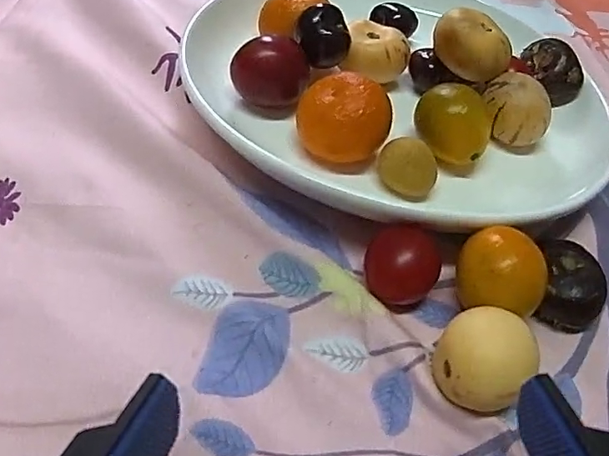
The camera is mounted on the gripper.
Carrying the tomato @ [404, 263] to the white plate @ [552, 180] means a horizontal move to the right in the frame.
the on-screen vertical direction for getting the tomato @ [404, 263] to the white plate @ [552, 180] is up
